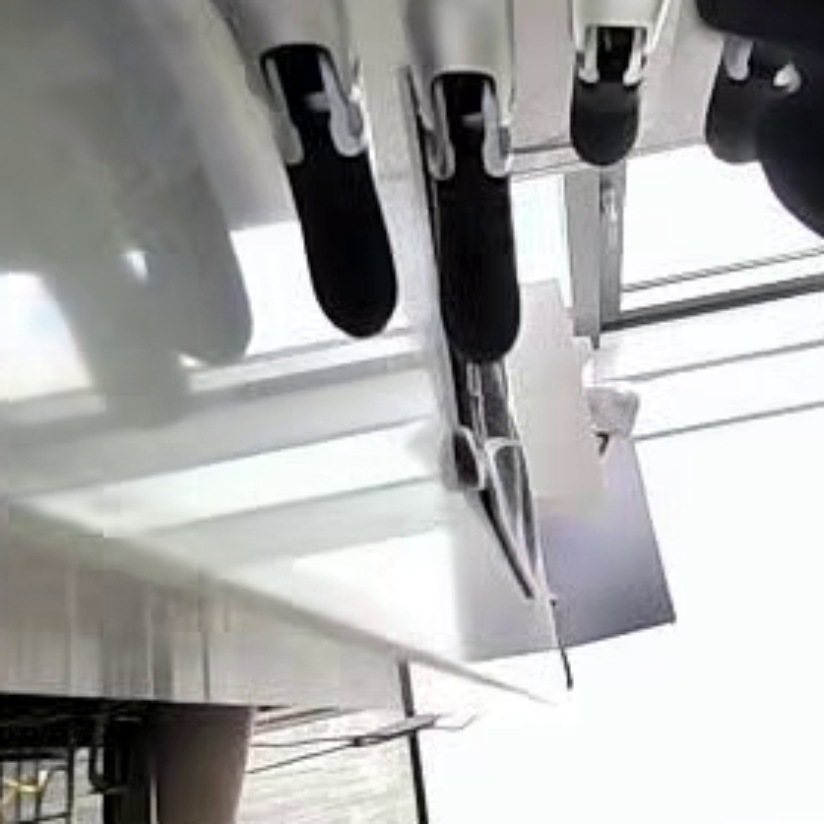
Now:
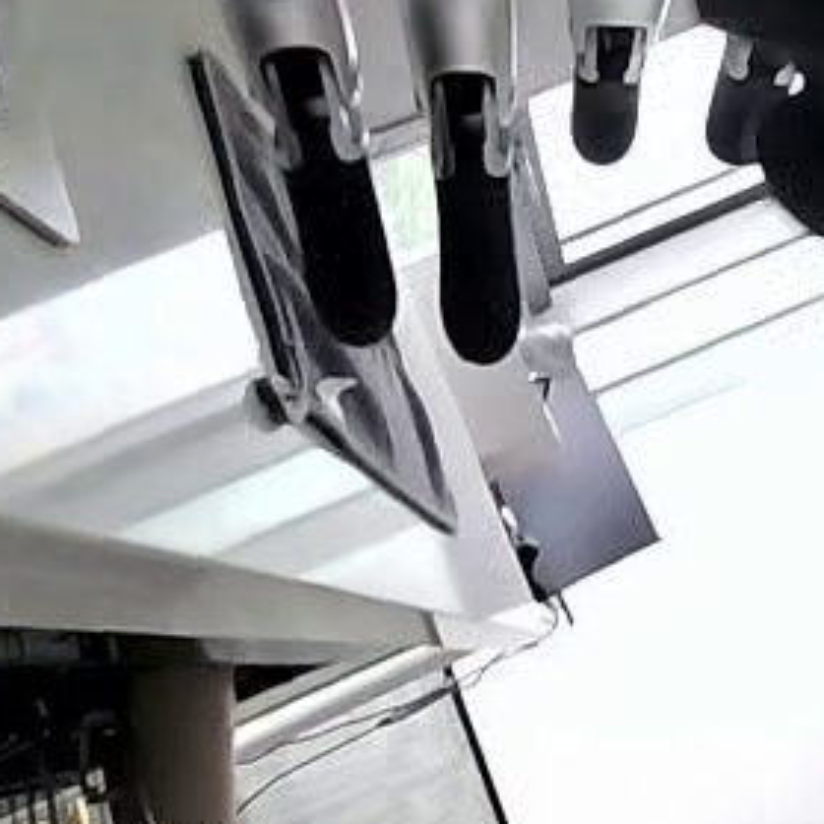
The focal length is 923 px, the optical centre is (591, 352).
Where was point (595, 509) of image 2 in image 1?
[617, 573]
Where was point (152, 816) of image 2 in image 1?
[155, 819]
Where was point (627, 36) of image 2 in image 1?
on the gripper
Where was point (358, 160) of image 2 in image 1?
on the gripper
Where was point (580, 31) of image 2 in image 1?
on the gripper
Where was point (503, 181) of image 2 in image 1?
on the gripper
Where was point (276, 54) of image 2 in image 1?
on the gripper
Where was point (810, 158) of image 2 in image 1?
on the gripper
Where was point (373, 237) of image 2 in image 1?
on the gripper
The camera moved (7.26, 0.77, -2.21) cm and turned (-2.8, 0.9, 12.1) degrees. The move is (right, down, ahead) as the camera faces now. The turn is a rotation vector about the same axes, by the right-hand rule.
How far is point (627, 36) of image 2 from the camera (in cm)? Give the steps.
Match in image 1: it moves with the camera, so can't triangulate
Estimated depth ≈ 14.9 cm
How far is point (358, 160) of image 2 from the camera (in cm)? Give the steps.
Match in image 1: it moves with the camera, so can't triangulate
Estimated depth ≈ 14.5 cm
